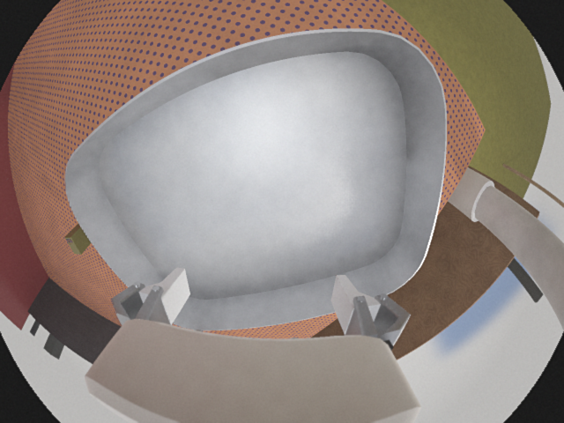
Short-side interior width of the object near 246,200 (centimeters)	29
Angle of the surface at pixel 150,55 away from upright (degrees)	90
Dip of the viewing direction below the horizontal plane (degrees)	59
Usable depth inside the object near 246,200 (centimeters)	6
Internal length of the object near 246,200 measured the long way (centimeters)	39
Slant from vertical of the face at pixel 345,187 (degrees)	90
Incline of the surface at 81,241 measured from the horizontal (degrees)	90
